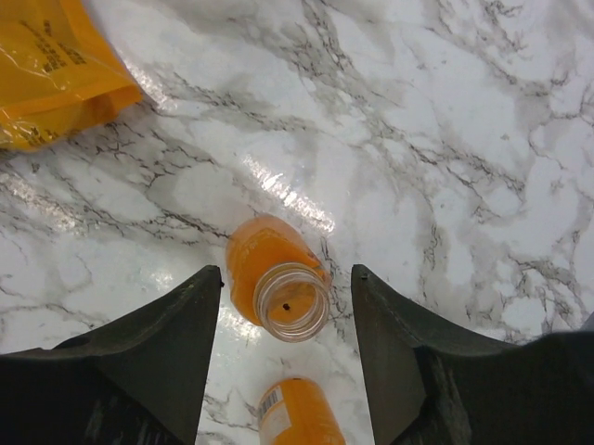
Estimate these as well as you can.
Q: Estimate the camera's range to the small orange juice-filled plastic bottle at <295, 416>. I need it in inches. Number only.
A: 10.7
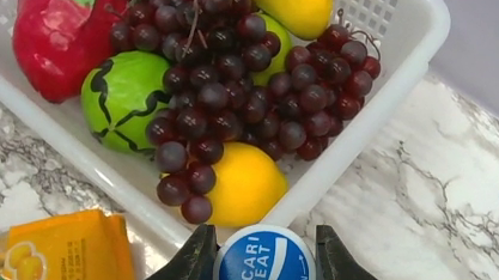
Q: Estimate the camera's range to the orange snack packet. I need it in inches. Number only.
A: 11.4
